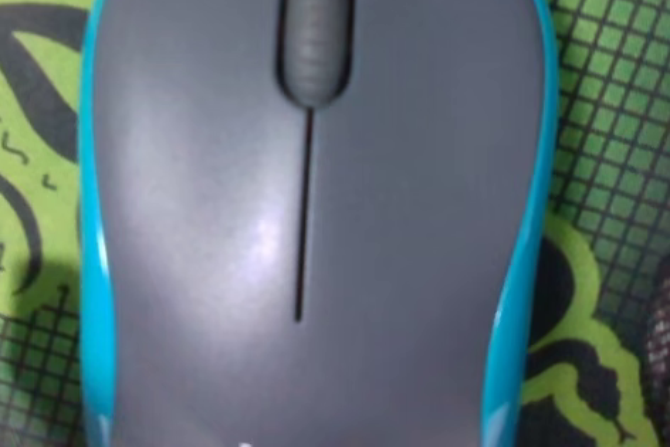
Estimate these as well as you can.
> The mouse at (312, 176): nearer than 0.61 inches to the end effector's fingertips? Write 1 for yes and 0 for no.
0
